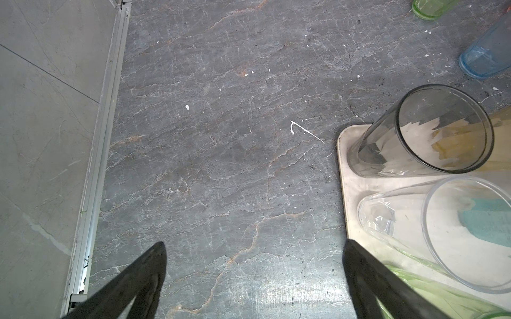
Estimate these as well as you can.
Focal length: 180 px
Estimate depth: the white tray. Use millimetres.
Around 291 millimeters
